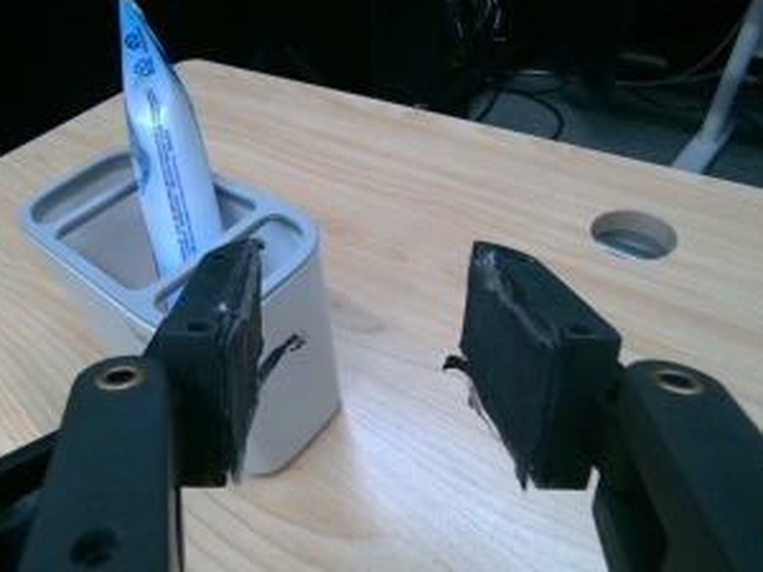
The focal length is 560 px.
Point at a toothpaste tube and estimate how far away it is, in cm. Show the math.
Position in the image: (176, 189)
Opposite edges: (129, 127), (191, 111)
Size in the image = sqrt((191 - 129)^2 + (127 - 111)^2) = 64 px
Real size: about 2.8 cm
Distance = focal length * real size / size in the image = 560 * 2.8 / 64 = 24.5 cm
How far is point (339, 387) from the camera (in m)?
0.30
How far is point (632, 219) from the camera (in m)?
0.37
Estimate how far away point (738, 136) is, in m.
1.51
